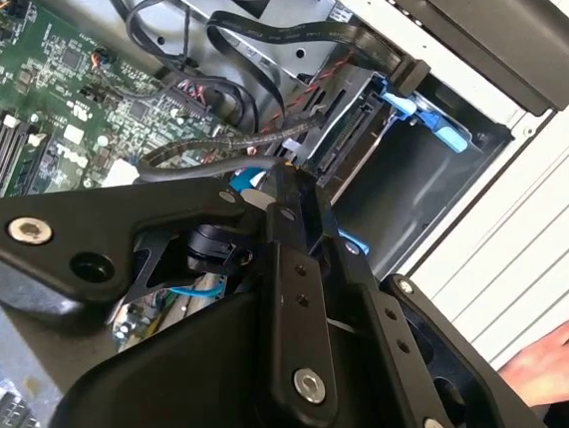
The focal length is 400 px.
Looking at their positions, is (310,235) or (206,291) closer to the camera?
(310,235)

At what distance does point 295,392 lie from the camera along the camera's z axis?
0.209ft

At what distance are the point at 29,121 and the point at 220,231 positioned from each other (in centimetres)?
29.0

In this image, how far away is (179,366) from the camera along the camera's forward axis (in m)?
0.066

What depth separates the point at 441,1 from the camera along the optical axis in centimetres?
15.0

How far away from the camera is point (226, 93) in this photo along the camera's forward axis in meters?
0.308

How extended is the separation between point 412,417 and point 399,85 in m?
0.116

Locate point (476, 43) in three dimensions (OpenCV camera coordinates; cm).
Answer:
(7.7, -6.8, 15.6)

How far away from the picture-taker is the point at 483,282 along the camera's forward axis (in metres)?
0.397

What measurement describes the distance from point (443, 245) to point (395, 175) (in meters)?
0.151

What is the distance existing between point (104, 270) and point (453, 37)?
0.154m

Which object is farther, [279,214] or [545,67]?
[545,67]

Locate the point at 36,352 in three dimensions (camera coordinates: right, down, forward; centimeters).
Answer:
(-4.0, 2.2, 6.3)

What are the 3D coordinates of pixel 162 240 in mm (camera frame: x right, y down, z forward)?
(-29, 7, 96)

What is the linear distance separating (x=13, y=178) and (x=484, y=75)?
337 millimetres

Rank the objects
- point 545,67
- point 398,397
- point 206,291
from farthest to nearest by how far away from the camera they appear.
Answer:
point 206,291 → point 545,67 → point 398,397

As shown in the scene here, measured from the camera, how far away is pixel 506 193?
14.07 inches

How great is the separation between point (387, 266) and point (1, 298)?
7.14 inches

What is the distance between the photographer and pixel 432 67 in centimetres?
16.0

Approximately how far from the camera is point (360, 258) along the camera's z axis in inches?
4.73

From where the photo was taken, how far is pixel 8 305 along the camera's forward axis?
6.6cm

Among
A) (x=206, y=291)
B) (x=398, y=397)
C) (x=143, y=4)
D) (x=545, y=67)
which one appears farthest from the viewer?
(x=206, y=291)

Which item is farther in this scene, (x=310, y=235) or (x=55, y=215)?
(x=310, y=235)
